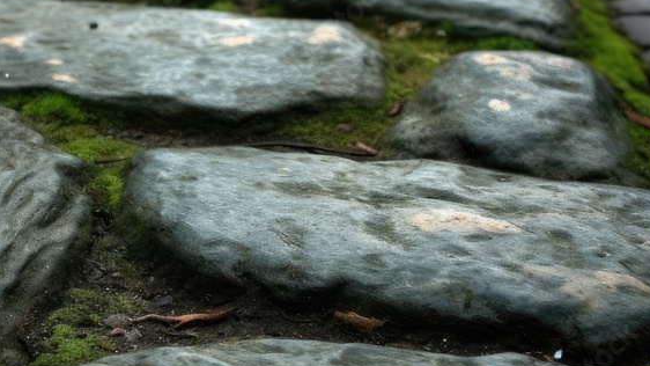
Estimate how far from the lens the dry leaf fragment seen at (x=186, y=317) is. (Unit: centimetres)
It's 51.7 centimetres away.

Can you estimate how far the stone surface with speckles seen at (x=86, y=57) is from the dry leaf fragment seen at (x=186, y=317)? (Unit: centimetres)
The distance is about 29.6 centimetres.

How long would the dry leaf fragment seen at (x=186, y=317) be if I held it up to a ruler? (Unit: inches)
Looks like 2.1 inches.

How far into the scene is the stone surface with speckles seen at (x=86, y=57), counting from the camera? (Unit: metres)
Maybe 0.738 metres.

